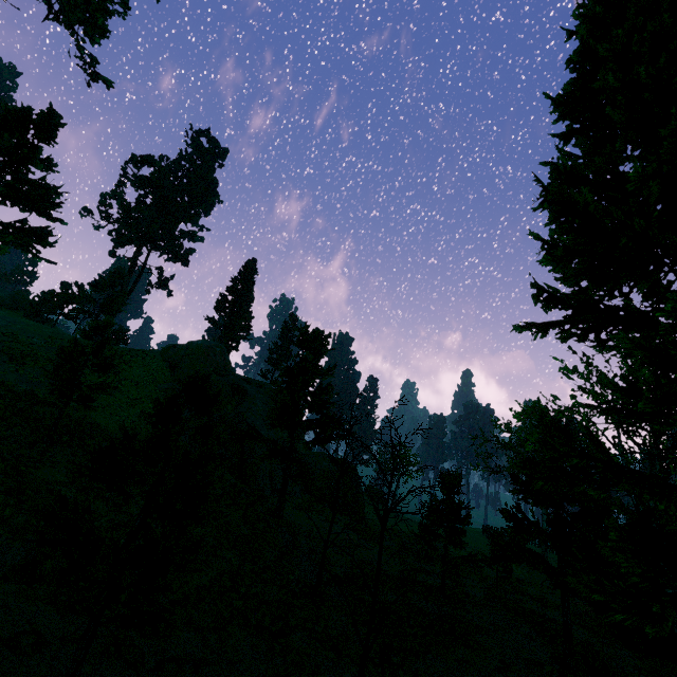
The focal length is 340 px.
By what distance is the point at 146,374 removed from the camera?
30375 mm

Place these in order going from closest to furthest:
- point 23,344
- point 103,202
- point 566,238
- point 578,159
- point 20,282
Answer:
point 566,238 → point 578,159 → point 23,344 → point 103,202 → point 20,282

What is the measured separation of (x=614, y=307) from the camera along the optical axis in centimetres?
863

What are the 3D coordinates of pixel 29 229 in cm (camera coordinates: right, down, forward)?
(-1980, -700, 2166)

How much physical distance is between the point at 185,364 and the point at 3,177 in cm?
1775

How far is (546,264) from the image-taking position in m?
8.93

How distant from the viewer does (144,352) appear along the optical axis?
1313 inches

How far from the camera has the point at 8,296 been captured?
191ft

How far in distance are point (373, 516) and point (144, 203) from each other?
181 ft

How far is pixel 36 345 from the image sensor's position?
2814cm

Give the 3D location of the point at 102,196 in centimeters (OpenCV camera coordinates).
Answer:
(-3590, -2161, 5141)

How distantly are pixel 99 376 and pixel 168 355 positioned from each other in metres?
6.21

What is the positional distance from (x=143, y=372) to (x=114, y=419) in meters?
5.70

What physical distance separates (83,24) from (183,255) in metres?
30.7

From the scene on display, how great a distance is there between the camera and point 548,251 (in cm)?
1058

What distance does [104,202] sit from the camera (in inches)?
1736

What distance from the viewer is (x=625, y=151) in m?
11.3

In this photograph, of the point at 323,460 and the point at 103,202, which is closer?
the point at 323,460

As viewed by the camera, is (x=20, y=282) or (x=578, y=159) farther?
(x=20, y=282)

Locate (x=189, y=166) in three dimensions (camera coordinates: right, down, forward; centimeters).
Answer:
(-2464, -2850, 5612)

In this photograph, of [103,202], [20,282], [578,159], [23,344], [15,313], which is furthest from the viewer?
[20,282]

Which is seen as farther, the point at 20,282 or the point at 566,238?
the point at 20,282

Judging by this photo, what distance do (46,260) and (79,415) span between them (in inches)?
430
